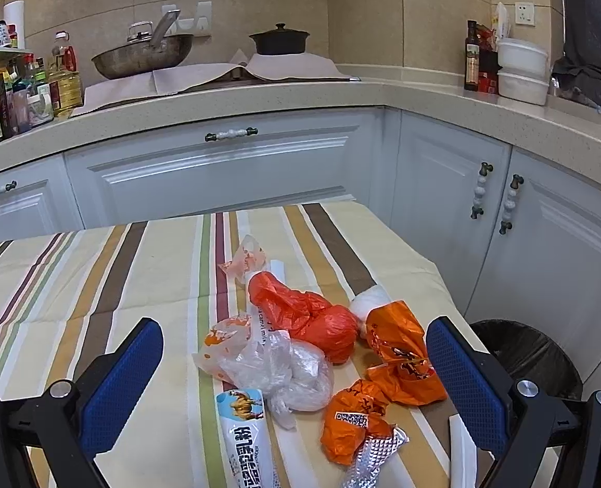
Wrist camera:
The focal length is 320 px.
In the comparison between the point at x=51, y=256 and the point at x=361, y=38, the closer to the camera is the point at x=51, y=256.
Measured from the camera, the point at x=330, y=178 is 83 cm away.
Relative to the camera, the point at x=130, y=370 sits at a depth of 8 cm.
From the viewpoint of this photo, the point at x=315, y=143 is 76 cm away.
